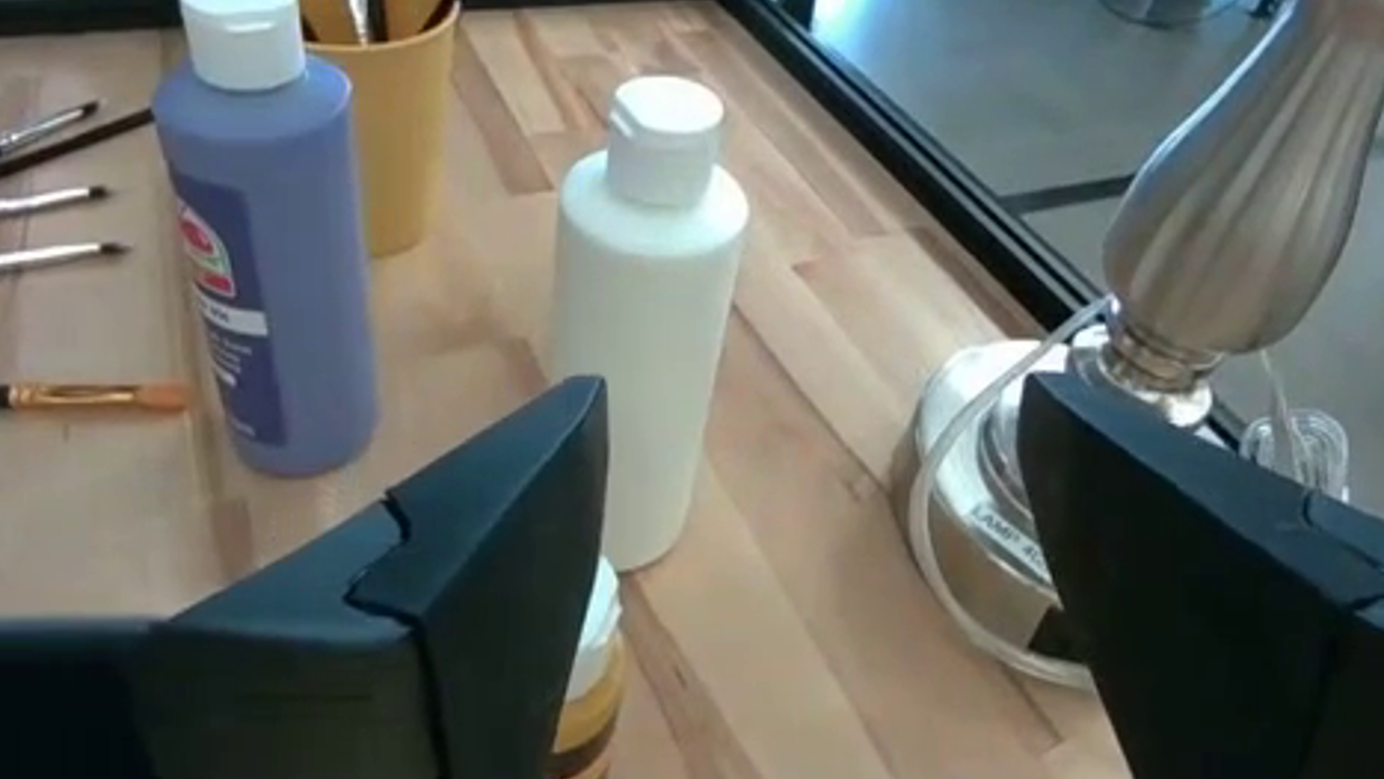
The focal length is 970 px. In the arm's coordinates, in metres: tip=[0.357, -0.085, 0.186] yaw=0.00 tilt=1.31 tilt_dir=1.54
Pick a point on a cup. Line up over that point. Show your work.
Cup: pixel (383, 125)
Spot straight below the gripper: below the picture
Offset right in the picture ≈ -0.140 m
Offset up in the picture ≈ 0.255 m
Picture right, in the arm's axes = (cos(yaw), sin(yaw)) = (cos(0.00), sin(0.00)) = (1.000, 0.000)
Picture up, in the arm's axes = (-sin(yaw), cos(yaw)) = (0.000, 1.000)
Move = offset right × picture right + offset up × picture up = -0.140 × (1.000, 0.000) + 0.255 × (0.000, 1.000) = (-0.140, 0.255) m
Target = tip + move = (0.357, -0.085) + (-0.140, 0.255) = (0.217, 0.170) m
Length of the move = √((-0.140)² + 0.255²) = 0.291 m
Already lined up (within 0.02 m)? 0.291 ≥ 0.02, so no
